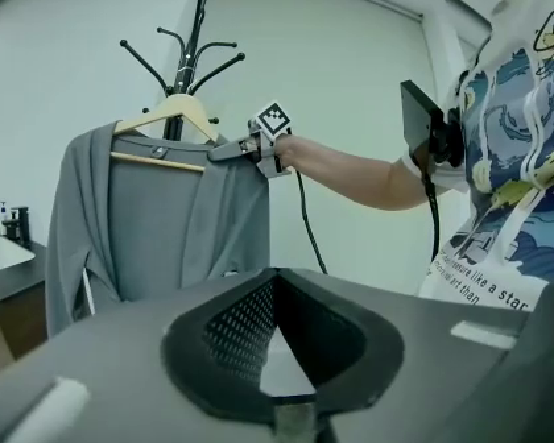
Prompt: Out of the rack at (190,65) and the point at (451,227), which is closer in?
Response: It looks like the rack at (190,65) is nearer.

Prompt: How do the point at (337,145) and the garment at (164,223) compare, which is closer to the camera?
Response: I'd say the garment at (164,223).

Prompt: I want to know how far the point at (290,99) is from the camera. Roughly is fine.
Response: 32 inches or so.

Prompt: Which one is farther, camera-wise: the point at (381,150) or the point at (323,355)?
Response: The point at (381,150) is the more distant one.

Prompt: I want to know how far the rack at (190,65) is from the garment at (164,223). Roughly is fine.
Response: I'd say 18 inches.

Prompt: Could you estimate how far the point at (360,5) is from the camera? Roughly is fine.
Response: About 29 inches from the camera.

Prompt: Is the point at (458,207) at less than 19 inches from the camera? Answer yes or no.
Response: No

